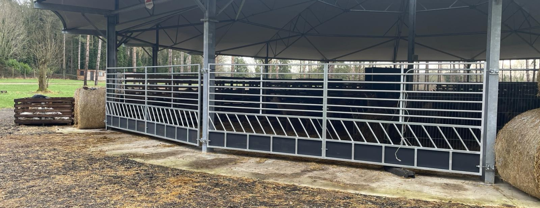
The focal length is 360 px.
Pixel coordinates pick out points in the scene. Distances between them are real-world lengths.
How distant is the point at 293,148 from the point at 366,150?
1.40m

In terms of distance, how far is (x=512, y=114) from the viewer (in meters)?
6.71

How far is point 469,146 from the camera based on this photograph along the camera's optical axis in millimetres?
7348

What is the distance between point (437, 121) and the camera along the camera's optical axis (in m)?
6.93

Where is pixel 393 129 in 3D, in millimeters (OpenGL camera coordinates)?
(2718, -556, -7988)

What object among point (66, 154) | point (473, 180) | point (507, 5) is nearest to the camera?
point (473, 180)

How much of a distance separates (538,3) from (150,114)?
1214cm

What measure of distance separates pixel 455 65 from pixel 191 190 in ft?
76.1

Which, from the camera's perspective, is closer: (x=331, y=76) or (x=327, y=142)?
(x=327, y=142)

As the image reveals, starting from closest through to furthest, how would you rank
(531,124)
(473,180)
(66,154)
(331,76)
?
(531,124) < (473,180) < (66,154) < (331,76)

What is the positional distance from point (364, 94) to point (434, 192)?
522 centimetres

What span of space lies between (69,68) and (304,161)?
2117 inches

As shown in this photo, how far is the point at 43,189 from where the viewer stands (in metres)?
5.01

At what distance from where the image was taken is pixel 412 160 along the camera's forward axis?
6012 mm

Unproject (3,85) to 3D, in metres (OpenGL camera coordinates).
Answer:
(-20.71, 1.43, -28.08)

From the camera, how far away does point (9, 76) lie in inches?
1506

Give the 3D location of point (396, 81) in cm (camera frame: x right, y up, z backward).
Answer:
(357, 64, -1016)

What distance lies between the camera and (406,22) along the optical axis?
1484 centimetres

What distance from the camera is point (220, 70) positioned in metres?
44.3

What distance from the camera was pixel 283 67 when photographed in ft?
111

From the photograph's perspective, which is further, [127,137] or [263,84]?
[263,84]

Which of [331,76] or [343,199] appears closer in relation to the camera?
[343,199]

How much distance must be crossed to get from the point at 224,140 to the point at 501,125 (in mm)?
5357
